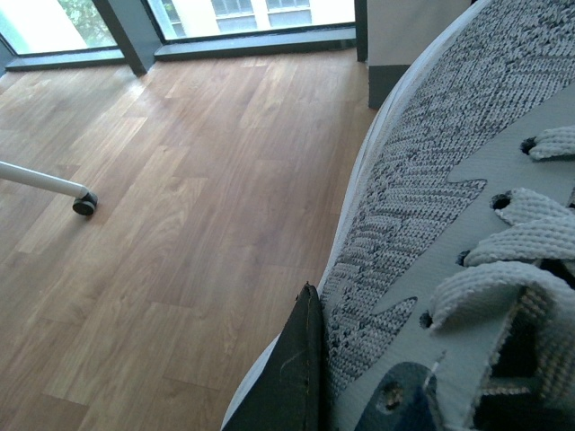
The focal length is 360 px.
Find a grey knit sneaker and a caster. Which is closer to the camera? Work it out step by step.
Grey knit sneaker: pixel (444, 340), depth ~ 6.2 cm
Caster: pixel (84, 206), depth ~ 87.6 cm
Depths: 6.2 < 87.6
Answer: grey knit sneaker
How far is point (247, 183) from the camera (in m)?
0.819
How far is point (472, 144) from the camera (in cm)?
8.2
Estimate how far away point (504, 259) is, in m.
0.061
